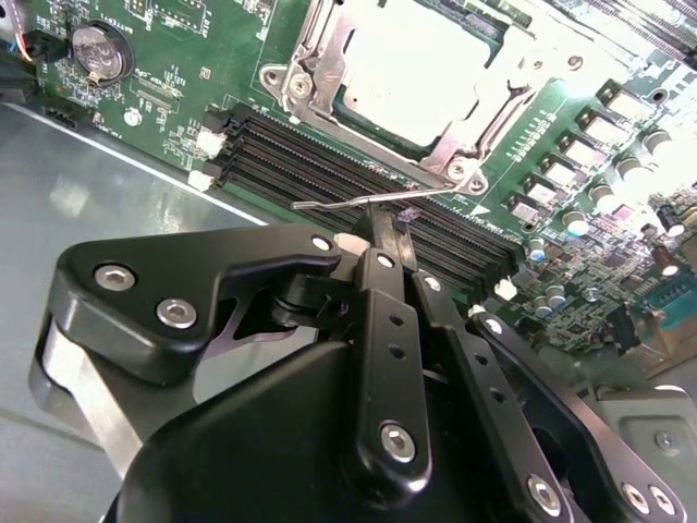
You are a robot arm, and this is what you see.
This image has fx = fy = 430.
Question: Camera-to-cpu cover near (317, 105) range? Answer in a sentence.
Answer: The z-distance from the camera to the cpu cover near (317, 105) is 165 mm.

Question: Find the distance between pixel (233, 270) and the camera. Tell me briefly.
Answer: The z-distance from the camera to pixel (233, 270) is 89 mm.

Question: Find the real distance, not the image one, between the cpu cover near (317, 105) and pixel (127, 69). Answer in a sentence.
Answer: Measured point to point, the cpu cover near (317, 105) and pixel (127, 69) are 81 mm apart.

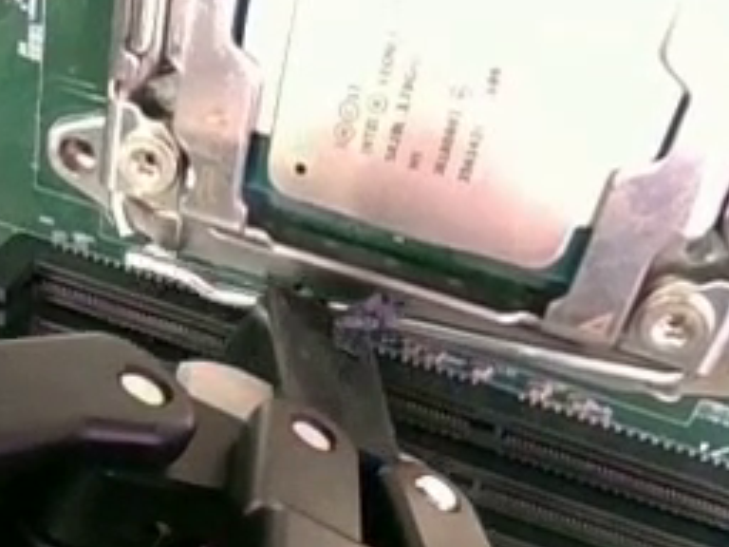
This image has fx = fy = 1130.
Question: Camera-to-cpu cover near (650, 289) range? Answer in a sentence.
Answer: The z-distance from the camera to the cpu cover near (650, 289) is 142 mm.

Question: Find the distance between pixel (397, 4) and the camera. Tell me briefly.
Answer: The z-distance from the camera to pixel (397, 4) is 131 mm.

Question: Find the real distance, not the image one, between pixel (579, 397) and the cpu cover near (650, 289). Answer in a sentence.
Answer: Measured point to point, pixel (579, 397) and the cpu cover near (650, 289) are 22 mm apart.

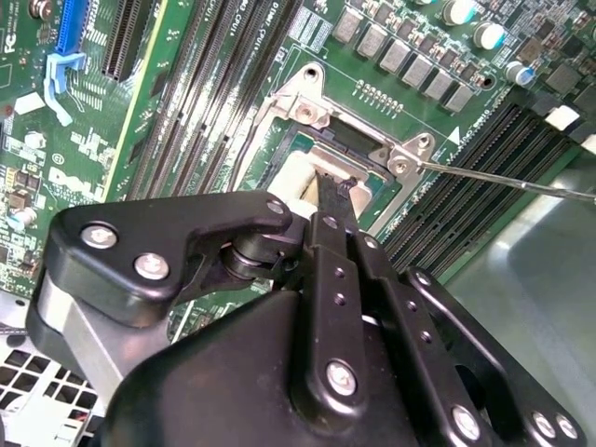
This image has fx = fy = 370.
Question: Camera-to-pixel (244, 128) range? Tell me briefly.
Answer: The z-distance from the camera to pixel (244, 128) is 155 mm.

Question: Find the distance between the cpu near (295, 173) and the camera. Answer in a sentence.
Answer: The z-distance from the camera to the cpu near (295, 173) is 160 mm.

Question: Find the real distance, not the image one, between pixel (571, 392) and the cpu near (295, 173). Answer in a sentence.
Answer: Measured point to point, pixel (571, 392) and the cpu near (295, 173) are 129 mm apart.

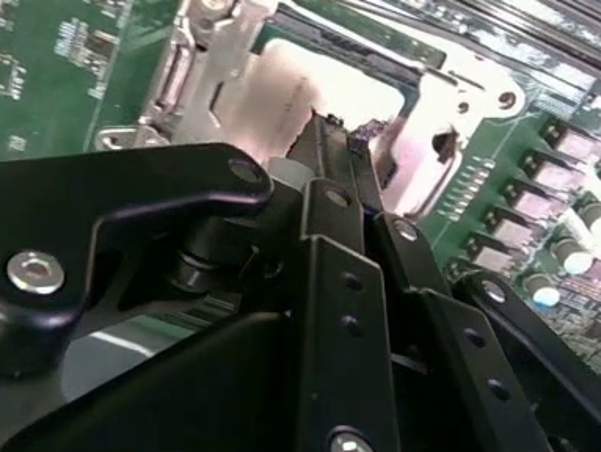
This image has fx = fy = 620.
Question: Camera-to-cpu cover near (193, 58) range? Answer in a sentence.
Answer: The z-distance from the camera to the cpu cover near (193, 58) is 155 mm.

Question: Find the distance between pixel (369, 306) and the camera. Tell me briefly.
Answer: The z-distance from the camera to pixel (369, 306) is 89 mm.

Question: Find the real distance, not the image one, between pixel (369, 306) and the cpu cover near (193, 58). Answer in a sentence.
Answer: Measured point to point, pixel (369, 306) and the cpu cover near (193, 58) are 92 mm apart.

